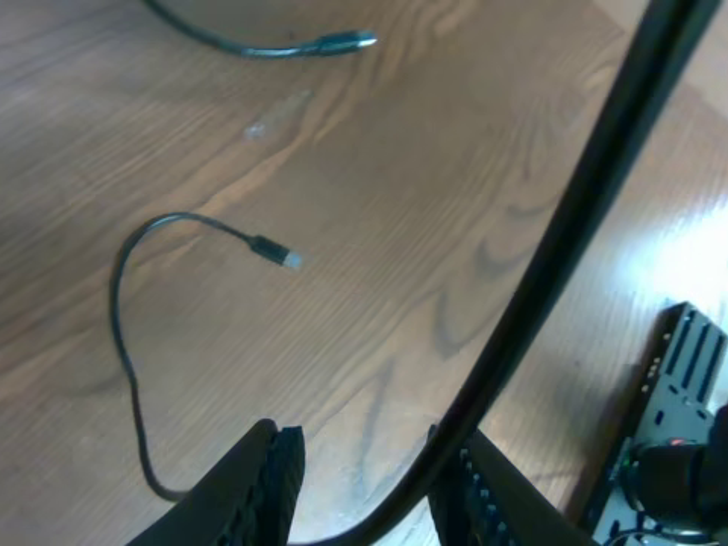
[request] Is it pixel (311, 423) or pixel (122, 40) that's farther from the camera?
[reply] Pixel (122, 40).
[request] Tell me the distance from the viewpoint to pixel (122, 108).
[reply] ~41.5 cm.
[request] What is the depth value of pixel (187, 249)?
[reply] ~38.8 cm.
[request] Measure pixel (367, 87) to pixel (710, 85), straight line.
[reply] ~51.1 cm.
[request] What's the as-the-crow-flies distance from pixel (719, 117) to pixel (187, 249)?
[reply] ~73.7 cm.
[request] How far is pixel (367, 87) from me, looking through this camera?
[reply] ~50.8 cm.
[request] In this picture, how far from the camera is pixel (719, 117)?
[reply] ~68.9 cm.
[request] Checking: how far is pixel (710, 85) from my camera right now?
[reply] ~67.6 cm.
